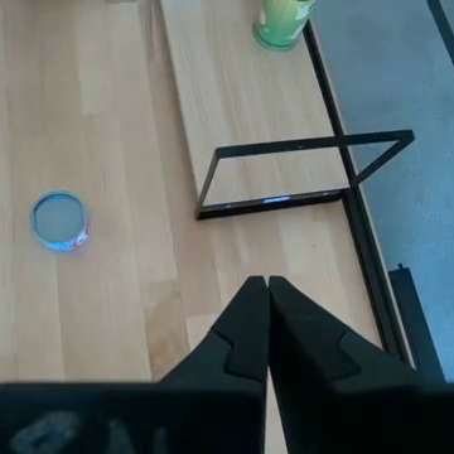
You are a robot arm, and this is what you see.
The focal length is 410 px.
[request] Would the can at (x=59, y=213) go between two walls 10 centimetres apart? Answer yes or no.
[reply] yes
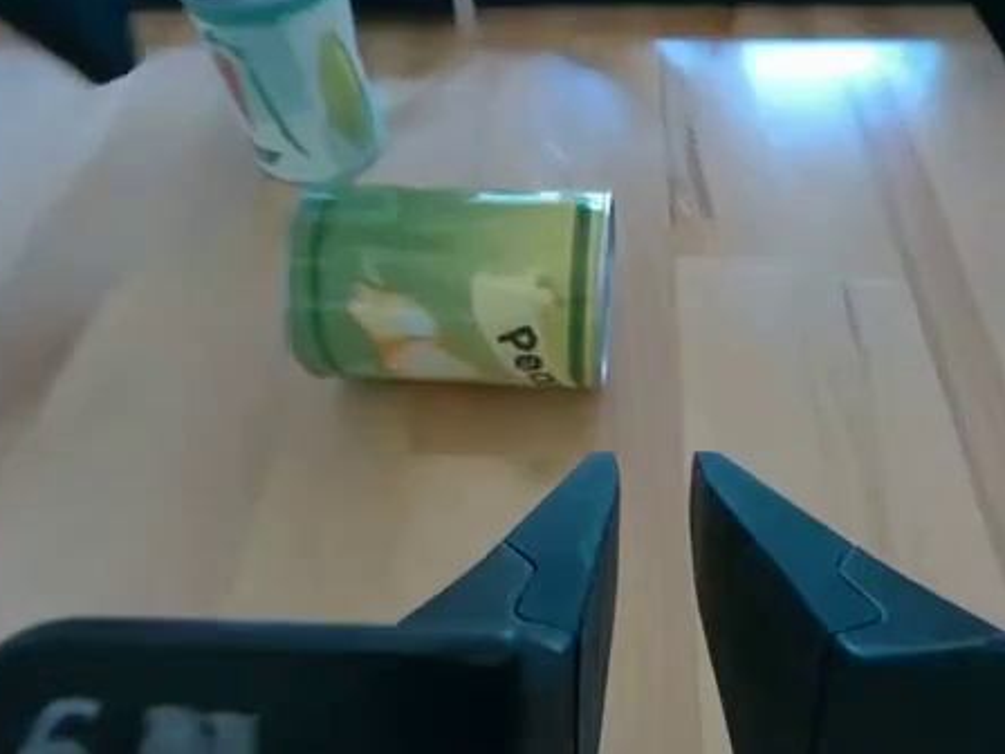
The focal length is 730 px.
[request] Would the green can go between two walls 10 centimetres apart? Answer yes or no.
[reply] yes
